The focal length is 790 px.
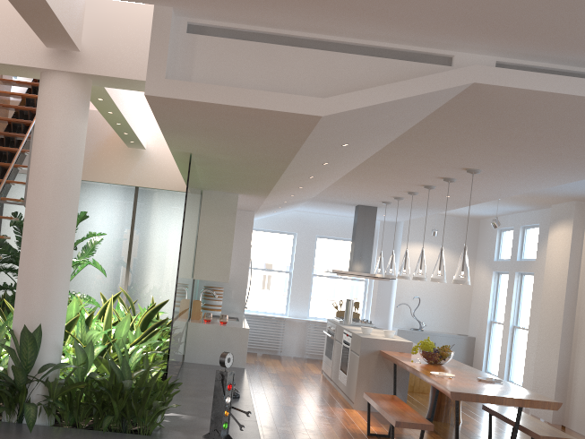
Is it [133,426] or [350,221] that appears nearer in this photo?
[133,426]

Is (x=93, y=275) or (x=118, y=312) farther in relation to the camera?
(x=93, y=275)

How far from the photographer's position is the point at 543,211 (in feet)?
36.1

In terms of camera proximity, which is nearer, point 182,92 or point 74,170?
point 182,92

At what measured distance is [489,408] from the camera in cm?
764

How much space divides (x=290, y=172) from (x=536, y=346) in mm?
5649

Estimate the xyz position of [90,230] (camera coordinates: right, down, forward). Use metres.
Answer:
(-2.36, 0.13, 9.23)

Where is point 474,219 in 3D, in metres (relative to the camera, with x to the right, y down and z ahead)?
(3.09, 0.00, 13.62)

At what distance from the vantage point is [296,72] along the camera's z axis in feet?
13.4

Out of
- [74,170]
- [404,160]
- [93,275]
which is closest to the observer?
[74,170]

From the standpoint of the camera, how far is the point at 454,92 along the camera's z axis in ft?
13.8

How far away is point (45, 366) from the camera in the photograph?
15.4 feet

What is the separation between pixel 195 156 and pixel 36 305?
1.71m

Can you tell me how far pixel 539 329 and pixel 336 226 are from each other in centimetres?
459

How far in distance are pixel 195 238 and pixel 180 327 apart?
61.9 inches

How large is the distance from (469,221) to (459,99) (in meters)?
9.45

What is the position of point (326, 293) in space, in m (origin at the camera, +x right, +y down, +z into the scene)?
(0.60, 1.30, 13.98)

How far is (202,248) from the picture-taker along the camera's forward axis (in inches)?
341

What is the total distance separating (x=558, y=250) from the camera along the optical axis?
10.0 metres

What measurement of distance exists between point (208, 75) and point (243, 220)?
723 cm

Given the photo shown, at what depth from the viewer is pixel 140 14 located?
16.5 feet

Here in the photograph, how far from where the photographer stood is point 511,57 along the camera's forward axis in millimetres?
4175

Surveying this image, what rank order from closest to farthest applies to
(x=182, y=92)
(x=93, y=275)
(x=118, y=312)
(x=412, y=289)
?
1. (x=182, y=92)
2. (x=118, y=312)
3. (x=93, y=275)
4. (x=412, y=289)
